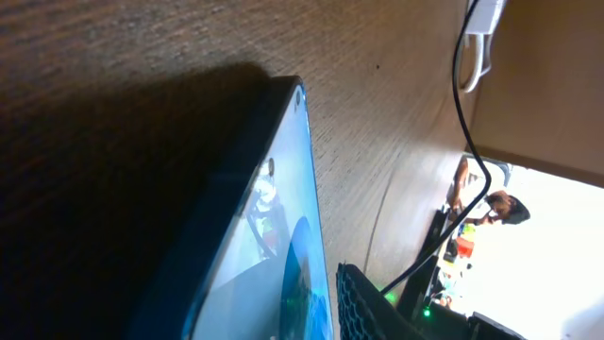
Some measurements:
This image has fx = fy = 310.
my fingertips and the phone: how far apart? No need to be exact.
4cm
